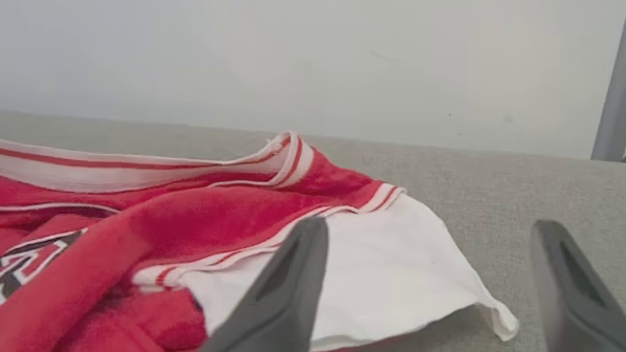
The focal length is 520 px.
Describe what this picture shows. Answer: A crumpled red and white piece of cloth with striped trim lies on a grey surface in front of a pale wall, with two dark gripper fingers in the foreground.
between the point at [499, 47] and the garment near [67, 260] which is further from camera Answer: The point at [499, 47].
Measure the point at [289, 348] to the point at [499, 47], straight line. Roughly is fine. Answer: 455 mm.
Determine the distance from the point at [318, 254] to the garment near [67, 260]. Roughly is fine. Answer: 147 mm.
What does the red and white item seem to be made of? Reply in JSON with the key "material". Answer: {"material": "fabric"}
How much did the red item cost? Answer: Can't tell from the photo.
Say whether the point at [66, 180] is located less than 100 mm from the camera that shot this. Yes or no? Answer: No.
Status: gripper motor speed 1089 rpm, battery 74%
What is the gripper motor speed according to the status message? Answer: The gripper motor speed is 1089 rpm.
